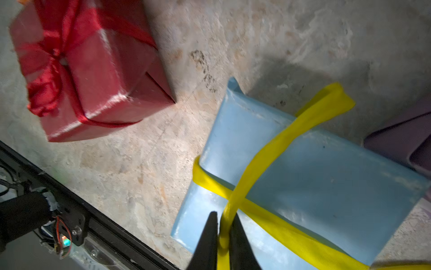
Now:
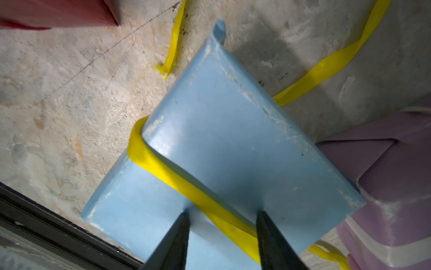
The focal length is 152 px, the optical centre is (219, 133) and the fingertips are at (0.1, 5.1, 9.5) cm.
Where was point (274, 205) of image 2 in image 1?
[318, 202]
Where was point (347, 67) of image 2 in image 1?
[363, 57]
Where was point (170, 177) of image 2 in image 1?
[222, 189]
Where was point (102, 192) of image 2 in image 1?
[181, 212]
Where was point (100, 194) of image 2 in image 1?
[180, 214]
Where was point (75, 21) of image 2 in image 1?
[153, 110]
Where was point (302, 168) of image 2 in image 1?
[329, 158]
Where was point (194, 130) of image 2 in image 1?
[230, 151]
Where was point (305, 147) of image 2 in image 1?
[324, 140]
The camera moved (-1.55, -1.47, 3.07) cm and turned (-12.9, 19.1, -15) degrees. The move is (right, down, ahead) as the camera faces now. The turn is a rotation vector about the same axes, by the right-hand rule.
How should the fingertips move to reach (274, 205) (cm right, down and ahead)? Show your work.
In image 1: (318, 202)
Lens distortion: small
Without the rotation = (318, 202) rotated by (12.9, -19.1, 15) degrees = (240, 171)
Disparity in x = 240 - 274 = -34 px
Pixels from centre = 240 - 219 = 21 px
Depth = (focal length * move right - pixels from centre * move ahead) / disparity = (152 * (-1.55) - 21 * 3.07) / (-34) = (-235.6 - 64.47) / (-34) = -300.07 / (-34) = 8.8 cm
Right of the camera: about 3.2 cm
Down from the camera: about 3.9 cm
From the fingertips = (right, down, depth) - fingertips = (3.2, 3.9, 8.8) - (0.1, 5.1, 9.5) = (3.1, -1.2, -0.7) cm
Between the fingers? maybe
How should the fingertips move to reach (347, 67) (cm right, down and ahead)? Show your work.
In image 1: (363, 57)
Lens distortion: small
Without the rotation = (363, 57) rotated by (12.9, -19.1, 15) degrees = (312, 64)
Disparity in x = 312 - 347 = -35 px
Pixels from centre = 312 - 219 = 93 px
Depth = (focal length * move right - pixels from centre * move ahead) / disparity = (152 * (-1.55) - 93 * 3.07) / (-35) = (-235.6 - 285.51) / (-35) = -521.11 / (-35) = 14.9 cm
Right of the camera: about 12.6 cm
Down from the camera: about -6.1 cm
From the fingertips = (right, down, depth) - fingertips = (12.6, -6.1, 14.9) - (0.1, 5.1, 9.5) = (12.5, -11.2, 5.4) cm
Between the fingers? no
